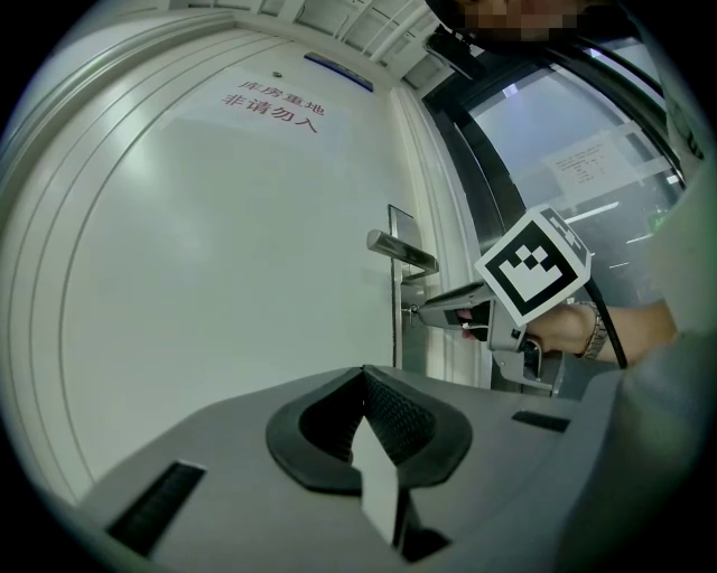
[request] How much depth separates the spot at pixel [262, 205] from the spot at pixel [356, 199]? (in cm)
[reply] roughly 8.1 cm
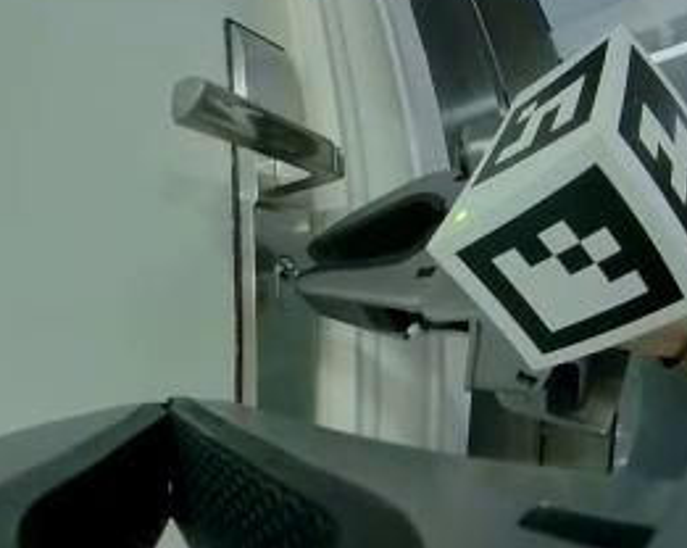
[request] How much depth separates the spot at pixel [411, 301] from the spot at pixel [209, 349]? (in cm)
[reply] roughly 4.8 cm
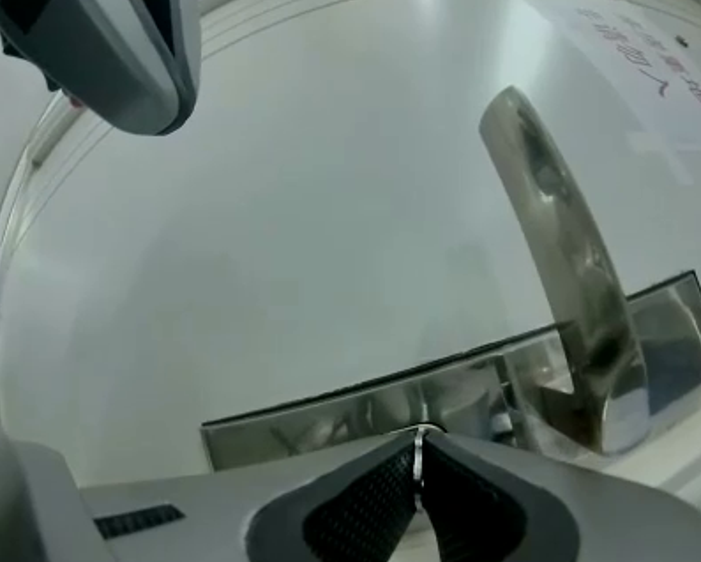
[request] How much depth separates the spot at pixel [465, 287] from the spot at pixel [435, 151]? (in cm)
[reply] roughly 2.8 cm
